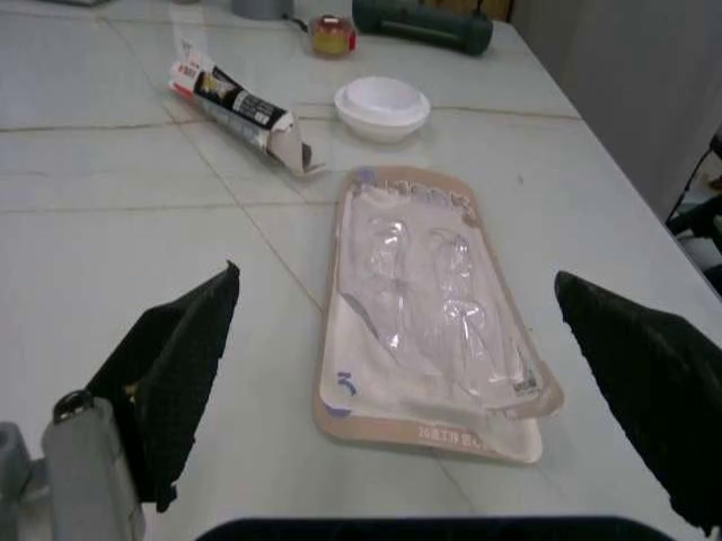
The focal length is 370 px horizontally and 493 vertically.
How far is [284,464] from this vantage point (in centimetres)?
15.5

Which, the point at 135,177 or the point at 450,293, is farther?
the point at 135,177

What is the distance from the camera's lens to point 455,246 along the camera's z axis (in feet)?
0.836

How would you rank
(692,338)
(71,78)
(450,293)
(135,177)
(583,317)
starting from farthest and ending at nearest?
(71,78) → (135,177) → (450,293) → (583,317) → (692,338)

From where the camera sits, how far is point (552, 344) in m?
0.209

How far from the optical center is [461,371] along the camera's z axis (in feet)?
0.628

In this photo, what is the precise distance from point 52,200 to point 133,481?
0.263 m

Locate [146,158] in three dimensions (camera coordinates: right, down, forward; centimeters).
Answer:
(-17.3, -7.0, 29.8)

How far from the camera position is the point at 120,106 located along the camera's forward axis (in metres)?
0.353

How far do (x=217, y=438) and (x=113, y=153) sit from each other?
23.3 centimetres

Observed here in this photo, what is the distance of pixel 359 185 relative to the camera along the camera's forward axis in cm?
29.2

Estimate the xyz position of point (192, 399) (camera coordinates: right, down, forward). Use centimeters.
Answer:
(-3.9, 2.2, 8.5)

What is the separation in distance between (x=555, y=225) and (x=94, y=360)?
1.013 ft

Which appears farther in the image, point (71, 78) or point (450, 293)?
point (71, 78)

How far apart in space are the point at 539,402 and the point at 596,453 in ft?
0.092

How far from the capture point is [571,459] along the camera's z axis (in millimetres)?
166

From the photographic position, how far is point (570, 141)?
385mm
